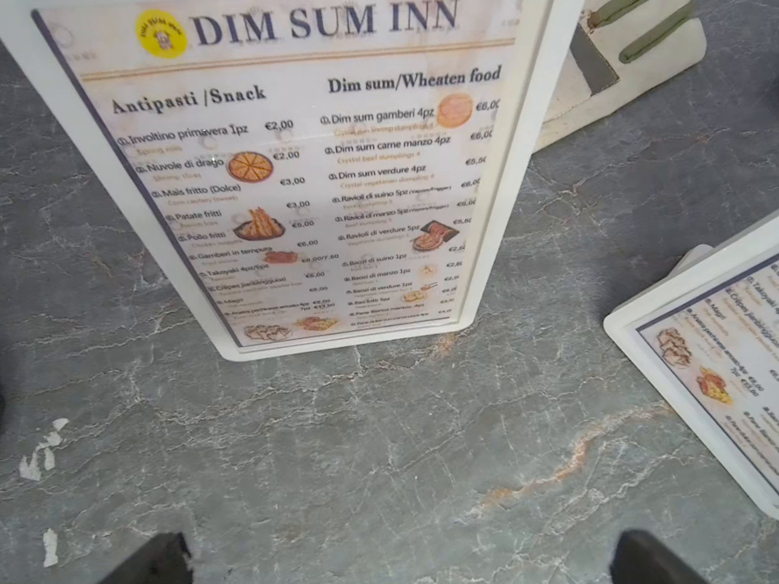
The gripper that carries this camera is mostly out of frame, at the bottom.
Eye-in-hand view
how far the menu holder at [300, 99] from gripper fingers
Report lengths in centimeters. Format: JSON
Answer:
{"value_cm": 13.2}
